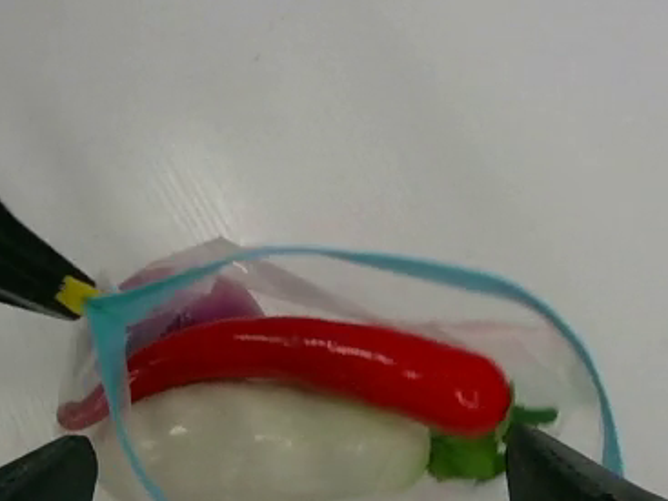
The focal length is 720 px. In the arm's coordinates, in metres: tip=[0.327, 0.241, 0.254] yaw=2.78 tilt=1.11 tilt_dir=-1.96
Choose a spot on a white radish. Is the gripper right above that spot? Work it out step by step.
White radish: pixel (224, 447)
Going straight down, the gripper lands at: (293, 480)
Offset right in the picture ≈ -0.025 m
Offset up in the picture ≈ 0.012 m
Picture right, in the arm's axes = (cos(yaw), sin(yaw)) = (cos(2.78), sin(2.78)) = (-0.935, 0.354)
Picture up, in the arm's axes = (-sin(yaw), cos(yaw)) = (-0.354, -0.935)
Move = offset right · picture right + offset up · picture up = -0.025 · (-0.935, 0.354) + 0.012 · (-0.354, -0.935) = (0.019, -0.020) m
New position = tip + move = (0.327, 0.241) + (0.019, -0.020) = (0.346, 0.221) m
Distance to move = √(0.019² + (-0.020)²) = 0.028 m
Lined up (within 0.02 m)? 0.028 ≥ 0.02, so no
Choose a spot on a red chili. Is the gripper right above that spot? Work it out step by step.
Red chili: pixel (452, 388)
Going straight down, the gripper lands at: (293, 480)
Offset right in the picture ≈ 0.052 m
Offset up in the picture ≈ 0.028 m
Picture right, in the arm's axes = (cos(yaw), sin(yaw)) = (cos(2.78), sin(2.78)) = (-0.935, 0.354)
Picture up, in the arm's axes = (-sin(yaw), cos(yaw)) = (-0.354, -0.935)
Move = offset right · picture right + offset up · picture up = 0.052 · (-0.935, 0.354) + 0.028 · (-0.354, -0.935) = (-0.059, -0.008) m
New position = tip + move = (0.327, 0.241) + (-0.059, -0.008) = (0.268, 0.233) m
Distance to move = √((-0.059)² + (-0.008)²) = 0.060 m
Lined up (within 0.02 m)? 0.060 ≥ 0.02, so no
